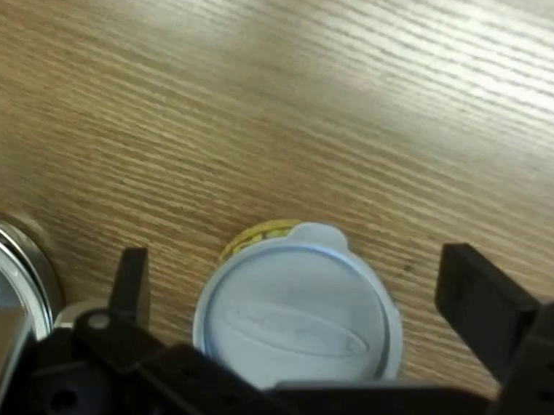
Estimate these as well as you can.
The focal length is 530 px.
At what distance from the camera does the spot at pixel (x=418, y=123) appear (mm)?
Somewhere near 236 mm.
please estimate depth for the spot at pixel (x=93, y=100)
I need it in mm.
234 mm from the camera.
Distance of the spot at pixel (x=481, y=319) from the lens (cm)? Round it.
15 cm.
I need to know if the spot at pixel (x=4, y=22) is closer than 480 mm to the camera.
Yes
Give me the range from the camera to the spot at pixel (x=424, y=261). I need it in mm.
Roughly 242 mm.
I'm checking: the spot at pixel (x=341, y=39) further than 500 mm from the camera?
No
